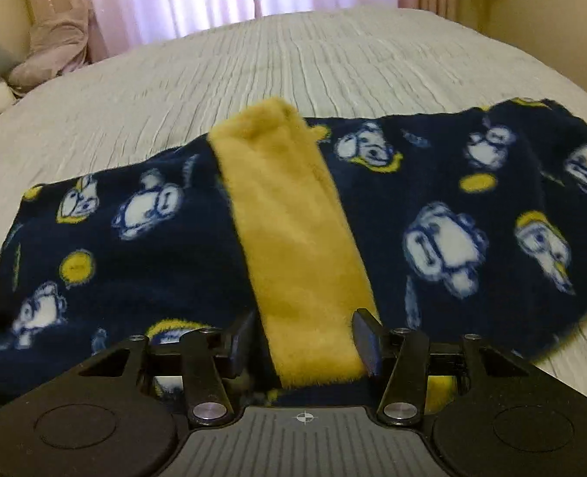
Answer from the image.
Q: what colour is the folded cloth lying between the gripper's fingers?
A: mustard yellow
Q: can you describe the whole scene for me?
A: a black gripper is reaching over a surface with a pale ribbed cover. in front of it, a folded yellow cloth lies on top of a dark fabric printed with cartoon characters. there's a crumpled beige item in the back left corner.
Q: How far would I have to move to get from the point at 457,208 to pixel 390,295 in a straight line? Measure in cm. Number only.
A: 7.6
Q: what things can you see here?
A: a dark patterned piece of fabric, a folded yellow cloth, a pale ribbed bed cover, a beige item at the back and a black gripper.
